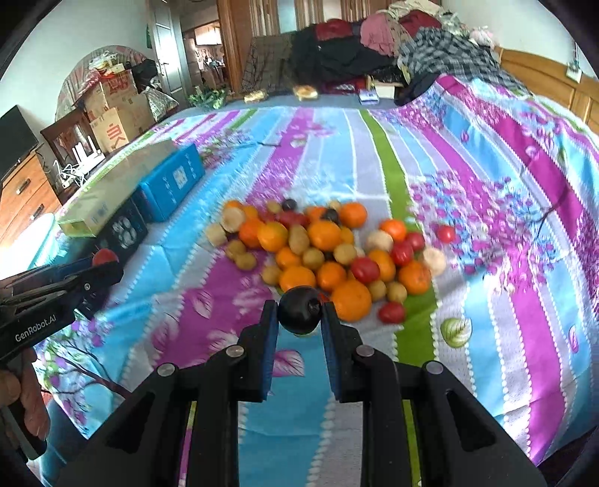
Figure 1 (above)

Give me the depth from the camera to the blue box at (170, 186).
Roughly 36.3 cm
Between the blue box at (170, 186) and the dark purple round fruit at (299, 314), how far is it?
Roughly 37.4 cm
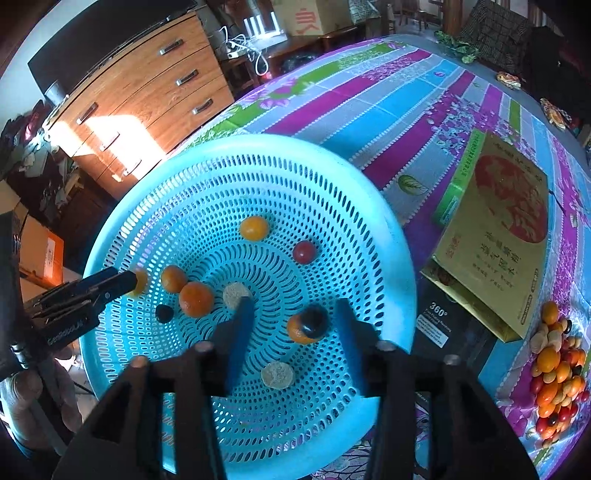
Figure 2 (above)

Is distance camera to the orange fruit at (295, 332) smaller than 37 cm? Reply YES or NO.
YES
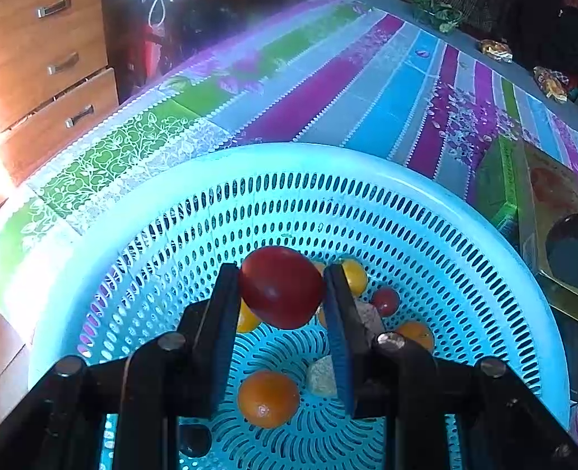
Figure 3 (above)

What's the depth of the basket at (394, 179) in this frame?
Roughly 28.1 cm
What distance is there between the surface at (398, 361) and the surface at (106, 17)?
Roughly 120.3 cm
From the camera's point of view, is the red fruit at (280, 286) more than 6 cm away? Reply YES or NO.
YES
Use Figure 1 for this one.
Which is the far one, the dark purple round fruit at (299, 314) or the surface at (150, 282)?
The surface at (150, 282)
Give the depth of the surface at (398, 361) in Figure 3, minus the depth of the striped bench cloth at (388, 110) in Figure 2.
-30.3 cm
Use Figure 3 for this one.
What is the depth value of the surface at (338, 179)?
Roughly 28.4 cm
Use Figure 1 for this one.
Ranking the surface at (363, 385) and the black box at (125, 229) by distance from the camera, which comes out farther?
The black box at (125, 229)
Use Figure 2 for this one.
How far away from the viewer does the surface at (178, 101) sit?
Roughly 76.5 cm
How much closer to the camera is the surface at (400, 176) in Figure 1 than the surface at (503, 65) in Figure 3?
47.2 cm
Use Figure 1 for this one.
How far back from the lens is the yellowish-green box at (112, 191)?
Roughly 24.5 cm
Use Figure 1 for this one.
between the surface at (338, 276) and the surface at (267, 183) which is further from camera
The surface at (267, 183)
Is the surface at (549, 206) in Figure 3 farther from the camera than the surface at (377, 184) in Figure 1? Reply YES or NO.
NO
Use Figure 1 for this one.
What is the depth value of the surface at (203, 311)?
Roughly 24.7 cm
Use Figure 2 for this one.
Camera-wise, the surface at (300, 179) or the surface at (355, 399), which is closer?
The surface at (355, 399)
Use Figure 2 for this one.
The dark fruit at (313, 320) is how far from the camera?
Roughly 21.1 cm
